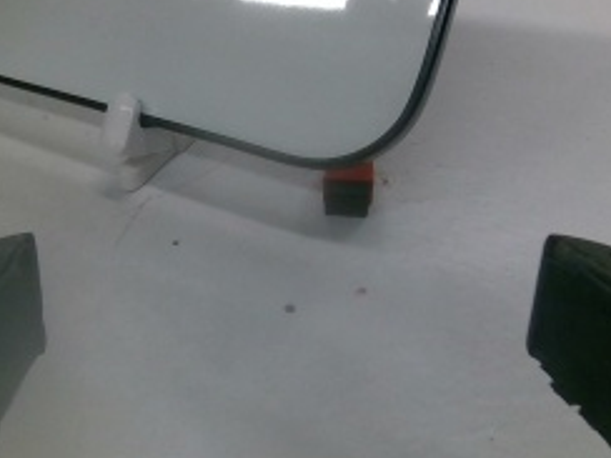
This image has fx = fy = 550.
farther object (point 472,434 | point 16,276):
point 472,434
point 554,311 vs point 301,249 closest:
point 554,311
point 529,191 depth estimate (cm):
19.2
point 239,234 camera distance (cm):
17.9
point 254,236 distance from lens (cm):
17.8
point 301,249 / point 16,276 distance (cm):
10.4
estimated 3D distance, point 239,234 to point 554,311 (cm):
10.6
